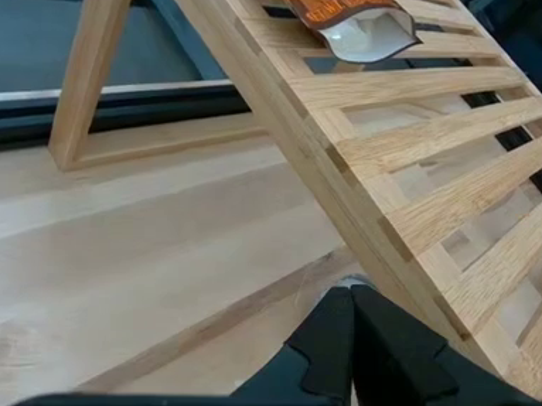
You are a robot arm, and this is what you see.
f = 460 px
Checking: how far is the spot at x=154, y=384 from my camera right now in centimetres? No need to be exact. Tell me briefly.

The spot at x=154, y=384 sits about 24 cm away.

Tell me the distance from the viewpoint to the spot at x=218, y=334. In centimetres, please. No need to be exact. Tell me briefly.

That's 28 cm.

Pick the farther one: the spot at x=211, y=84 or the spot at x=203, y=287. Tell me briefly.

That's the spot at x=211, y=84.

Would the spot at x=470, y=44 be farther from the viewpoint than the spot at x=381, y=57?

yes

Checking: how far is the spot at x=381, y=57 from the spot at x=203, y=287 in centimetres? No need to be exact. Tell me briefly.

Straight line: 18 cm.

What depth does the camera see the spot at x=447, y=54 at in centimetres? No need to be exact. Tell me briefly.

Roughly 26 cm.

In the actual world, the spot at x=470, y=44 is how far from the spot at x=447, y=54 in centimetres? No need to be exact. Tell me briefly.

Around 5 cm, point to point.

